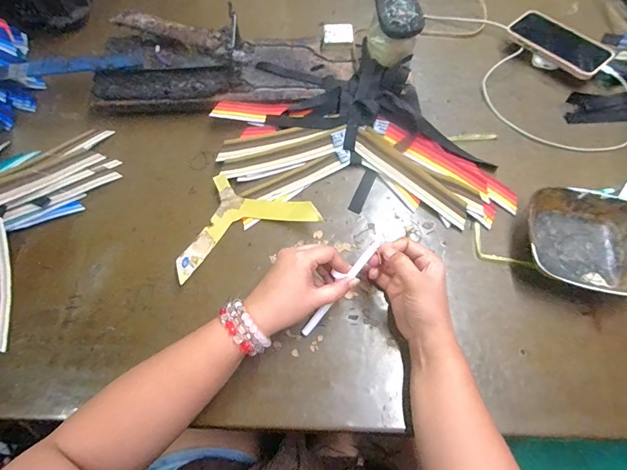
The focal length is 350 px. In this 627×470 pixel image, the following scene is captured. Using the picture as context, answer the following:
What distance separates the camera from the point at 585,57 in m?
0.586

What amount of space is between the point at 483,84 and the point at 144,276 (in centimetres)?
59.1

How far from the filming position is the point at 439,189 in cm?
48.8

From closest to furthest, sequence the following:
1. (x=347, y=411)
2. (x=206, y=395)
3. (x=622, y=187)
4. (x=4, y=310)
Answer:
(x=206, y=395)
(x=347, y=411)
(x=4, y=310)
(x=622, y=187)

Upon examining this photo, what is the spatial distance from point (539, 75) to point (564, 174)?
203 millimetres

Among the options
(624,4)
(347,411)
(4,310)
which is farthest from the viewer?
(624,4)

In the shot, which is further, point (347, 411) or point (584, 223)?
point (584, 223)

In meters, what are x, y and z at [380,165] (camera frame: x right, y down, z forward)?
(0.094, -0.100, 0.510)

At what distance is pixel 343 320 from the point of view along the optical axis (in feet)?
1.358

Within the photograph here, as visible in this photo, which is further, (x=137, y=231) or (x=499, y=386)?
(x=137, y=231)

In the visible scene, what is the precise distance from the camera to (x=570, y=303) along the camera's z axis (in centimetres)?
42.6

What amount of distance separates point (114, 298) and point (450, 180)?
46.8 centimetres

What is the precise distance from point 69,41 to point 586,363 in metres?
1.026

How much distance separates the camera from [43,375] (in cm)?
39.2

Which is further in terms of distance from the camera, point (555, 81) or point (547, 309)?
point (555, 81)

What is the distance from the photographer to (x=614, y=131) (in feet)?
1.768

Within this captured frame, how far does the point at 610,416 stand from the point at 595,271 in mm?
158

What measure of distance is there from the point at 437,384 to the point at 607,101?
510 mm

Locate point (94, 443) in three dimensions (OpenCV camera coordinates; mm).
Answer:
(-194, 184, 300)

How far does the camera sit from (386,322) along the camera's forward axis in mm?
413

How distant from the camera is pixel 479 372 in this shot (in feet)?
1.289

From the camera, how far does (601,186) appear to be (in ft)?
1.616

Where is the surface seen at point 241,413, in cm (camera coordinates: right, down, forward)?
(-7.7, 19.0, 37.1)
